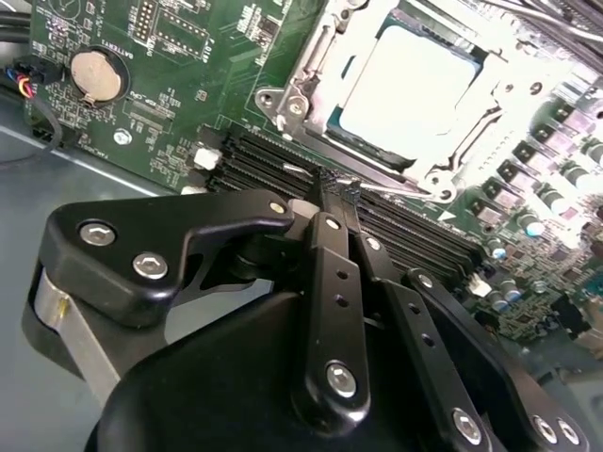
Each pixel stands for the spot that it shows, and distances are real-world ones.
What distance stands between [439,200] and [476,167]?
22mm

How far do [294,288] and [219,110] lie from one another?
9.7 centimetres

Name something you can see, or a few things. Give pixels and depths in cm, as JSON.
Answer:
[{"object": "cpu cover", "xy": [315, 61], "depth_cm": 14.3}]

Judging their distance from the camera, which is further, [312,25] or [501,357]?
[312,25]

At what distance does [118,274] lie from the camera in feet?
0.221

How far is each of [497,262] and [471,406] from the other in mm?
149

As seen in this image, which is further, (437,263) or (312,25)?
(437,263)

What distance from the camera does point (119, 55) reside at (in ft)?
0.497

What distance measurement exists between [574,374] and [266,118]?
19.4 cm

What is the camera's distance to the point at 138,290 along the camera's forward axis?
0.067 metres

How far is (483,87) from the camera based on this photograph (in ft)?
0.468

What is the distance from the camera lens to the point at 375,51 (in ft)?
0.453

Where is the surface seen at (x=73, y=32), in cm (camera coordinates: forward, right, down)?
(14.8, -9.0, -7.7)

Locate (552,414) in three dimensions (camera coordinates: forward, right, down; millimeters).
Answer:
(82, 56, 42)

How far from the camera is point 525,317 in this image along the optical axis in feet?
0.718

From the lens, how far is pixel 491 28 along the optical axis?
13.6 cm

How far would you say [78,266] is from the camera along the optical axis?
67mm

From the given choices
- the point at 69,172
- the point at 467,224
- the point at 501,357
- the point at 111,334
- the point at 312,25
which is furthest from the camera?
the point at 467,224
